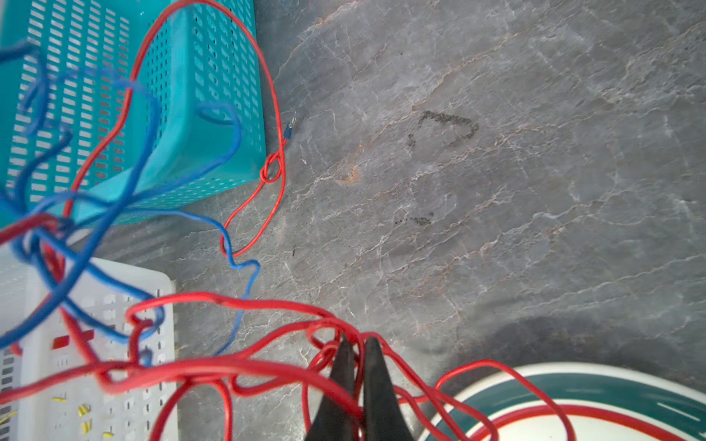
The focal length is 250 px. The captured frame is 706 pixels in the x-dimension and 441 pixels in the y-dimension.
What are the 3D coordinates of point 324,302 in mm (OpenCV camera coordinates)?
(-26, 66, 194)

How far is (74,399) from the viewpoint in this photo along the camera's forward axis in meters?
0.151

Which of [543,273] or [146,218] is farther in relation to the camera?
[146,218]

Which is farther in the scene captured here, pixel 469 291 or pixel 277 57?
pixel 277 57

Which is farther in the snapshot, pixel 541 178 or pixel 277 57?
pixel 277 57

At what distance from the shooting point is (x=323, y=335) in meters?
0.191

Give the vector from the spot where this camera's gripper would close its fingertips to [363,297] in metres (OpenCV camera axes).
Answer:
(0.006, 0.009, 0.090)

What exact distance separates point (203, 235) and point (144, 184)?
137 mm

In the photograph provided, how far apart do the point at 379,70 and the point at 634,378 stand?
0.764 feet

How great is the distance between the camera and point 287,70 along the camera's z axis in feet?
0.794

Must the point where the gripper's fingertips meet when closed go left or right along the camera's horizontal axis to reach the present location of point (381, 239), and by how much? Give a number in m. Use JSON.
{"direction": "right", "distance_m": 0.019}

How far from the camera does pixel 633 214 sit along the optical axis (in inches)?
5.39

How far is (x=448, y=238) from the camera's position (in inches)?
6.64

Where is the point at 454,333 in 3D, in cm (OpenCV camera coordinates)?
(6.3, 7.3, 16.0)

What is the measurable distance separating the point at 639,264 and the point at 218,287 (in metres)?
0.304

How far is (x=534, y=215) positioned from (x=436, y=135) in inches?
3.15

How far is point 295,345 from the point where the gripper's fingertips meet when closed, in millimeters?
124

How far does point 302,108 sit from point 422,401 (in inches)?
9.23

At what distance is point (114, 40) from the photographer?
1.037 feet

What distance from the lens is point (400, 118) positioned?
0.634ft

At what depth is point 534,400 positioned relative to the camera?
0.440ft

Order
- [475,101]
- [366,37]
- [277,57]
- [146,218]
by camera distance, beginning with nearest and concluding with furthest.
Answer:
[475,101], [366,37], [277,57], [146,218]

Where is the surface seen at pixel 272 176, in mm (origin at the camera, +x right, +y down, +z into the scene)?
(-79, -31, 231)

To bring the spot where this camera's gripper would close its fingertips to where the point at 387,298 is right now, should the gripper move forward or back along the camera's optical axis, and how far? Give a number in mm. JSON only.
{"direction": "forward", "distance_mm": 83}

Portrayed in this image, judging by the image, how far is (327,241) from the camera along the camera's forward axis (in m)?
0.201

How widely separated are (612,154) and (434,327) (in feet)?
0.470

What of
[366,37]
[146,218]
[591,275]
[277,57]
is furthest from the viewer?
[146,218]
